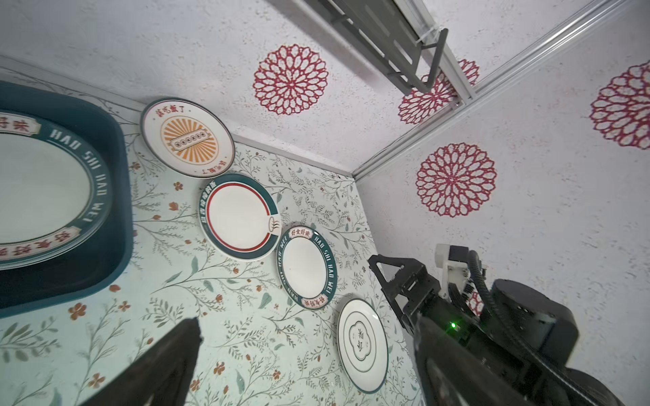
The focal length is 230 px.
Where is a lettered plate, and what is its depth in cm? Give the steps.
Pixel: (55, 181)
Opposite edges: (56, 124), (56, 255)
Apparent span = 255 - 124 = 131 px
True span ≈ 16.6 cm
Distance from the camera = focal length * true span / apparent span = 230 * 16.6 / 131 = 29.1 cm
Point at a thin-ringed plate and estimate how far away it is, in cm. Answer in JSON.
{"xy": [188, 138], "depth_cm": 46.9}
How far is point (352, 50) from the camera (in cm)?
47.6
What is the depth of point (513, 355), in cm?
24.4
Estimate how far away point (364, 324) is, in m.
0.58
